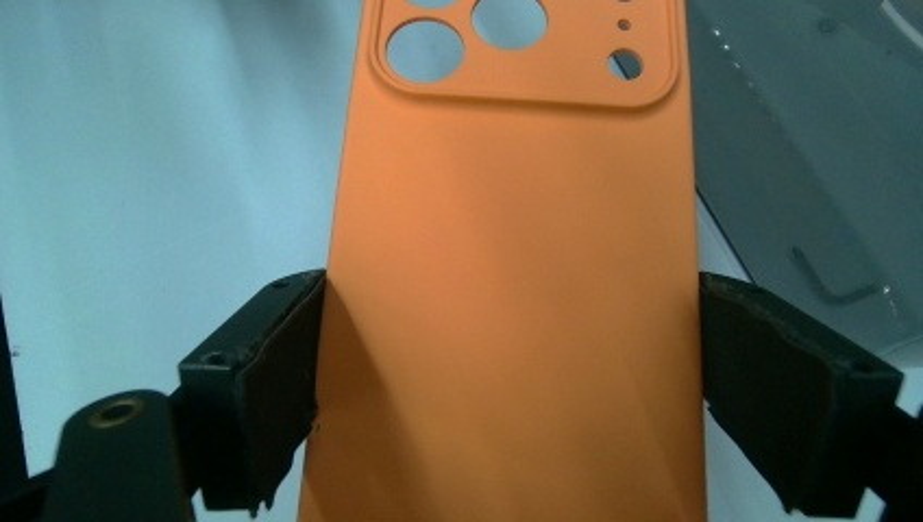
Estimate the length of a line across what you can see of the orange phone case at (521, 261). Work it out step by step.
True span ≈ 6.5 cm
Opposite edges: (329, 261), (695, 261)
Span in pixels = 695 − 329 = 366 px
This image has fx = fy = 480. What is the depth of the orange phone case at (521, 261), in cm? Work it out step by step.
Depth = focal length × true span ÷ span in pixels = 480 × 6.5 ÷ 366 = 8.5 cm
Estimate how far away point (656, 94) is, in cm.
8.5
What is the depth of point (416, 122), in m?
0.085
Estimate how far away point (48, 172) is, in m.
0.174
